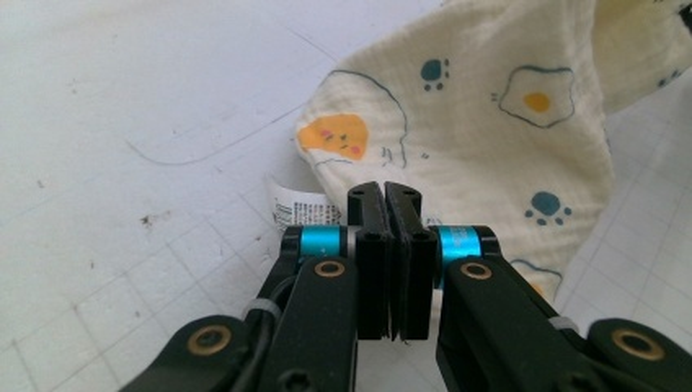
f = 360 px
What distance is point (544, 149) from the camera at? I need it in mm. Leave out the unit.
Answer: 156
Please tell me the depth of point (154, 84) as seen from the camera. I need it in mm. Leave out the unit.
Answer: 218
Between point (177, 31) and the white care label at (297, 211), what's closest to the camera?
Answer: white care label at (297, 211)
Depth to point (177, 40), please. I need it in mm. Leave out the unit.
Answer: 249
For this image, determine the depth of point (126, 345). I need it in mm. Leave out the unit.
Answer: 130
